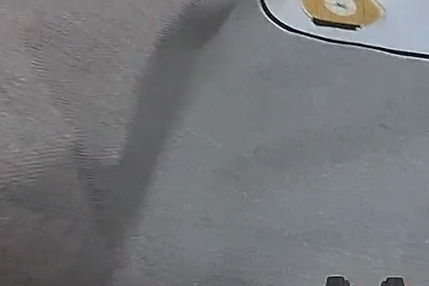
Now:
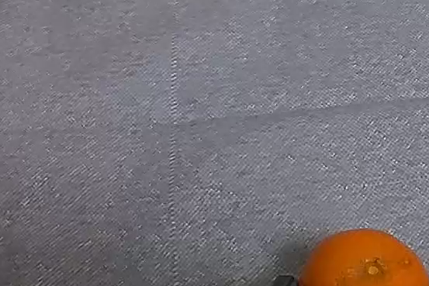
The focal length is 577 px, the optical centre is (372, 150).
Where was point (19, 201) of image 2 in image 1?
out of view
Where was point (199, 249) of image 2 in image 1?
out of view
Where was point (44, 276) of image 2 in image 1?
out of view
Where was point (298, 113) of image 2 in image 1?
out of view
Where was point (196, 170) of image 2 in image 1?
out of view
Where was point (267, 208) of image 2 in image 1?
out of view
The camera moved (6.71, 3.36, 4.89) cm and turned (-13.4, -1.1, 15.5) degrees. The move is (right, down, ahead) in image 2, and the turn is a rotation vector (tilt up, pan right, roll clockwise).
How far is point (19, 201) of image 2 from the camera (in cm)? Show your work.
Same point in image 1: out of view, so can't triangulate
Depth ≈ 18.0 cm
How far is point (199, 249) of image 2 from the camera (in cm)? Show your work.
Same point in image 1: out of view, so can't triangulate
Depth ≈ 18.9 cm
